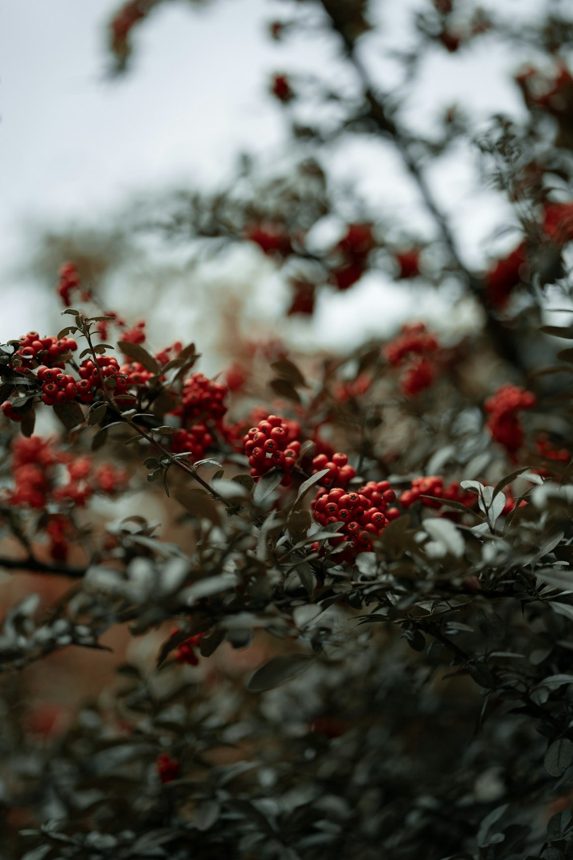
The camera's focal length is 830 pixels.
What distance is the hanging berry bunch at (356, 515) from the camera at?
The hanging berry bunch at (356, 515) is at a depth of 37.1 cm.
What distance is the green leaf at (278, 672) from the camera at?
The green leaf at (278, 672) is at a depth of 32.4 cm.
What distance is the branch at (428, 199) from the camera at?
The branch at (428, 199) is at a depth of 71.5 cm.
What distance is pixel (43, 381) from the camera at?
Pixel (43, 381) is at a depth of 39.2 cm.
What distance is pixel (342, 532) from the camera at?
Pixel (342, 532) is at a depth of 36.8 cm.
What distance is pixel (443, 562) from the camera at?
Pixel (443, 562) is at a depth of 32.4 cm.
